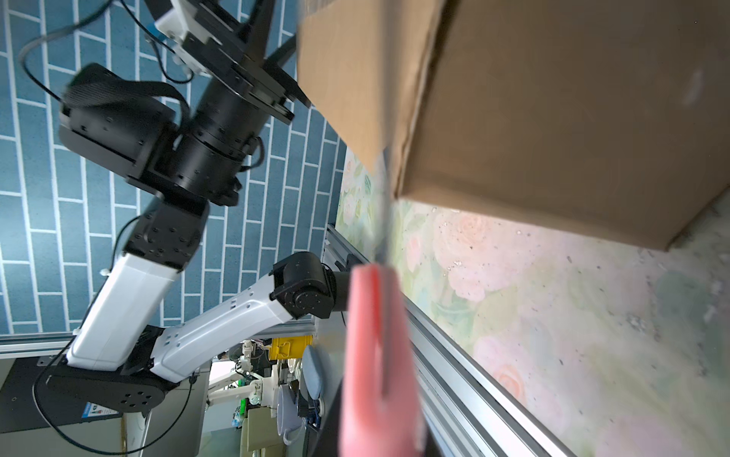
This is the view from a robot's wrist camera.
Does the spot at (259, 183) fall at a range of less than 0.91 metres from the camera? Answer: Yes.
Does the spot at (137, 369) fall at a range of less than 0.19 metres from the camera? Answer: No.
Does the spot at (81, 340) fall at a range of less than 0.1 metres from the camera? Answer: No.
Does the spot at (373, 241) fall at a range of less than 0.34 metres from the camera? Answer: No.
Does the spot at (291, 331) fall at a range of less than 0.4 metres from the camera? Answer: No.
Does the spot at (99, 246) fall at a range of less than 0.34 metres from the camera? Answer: No.
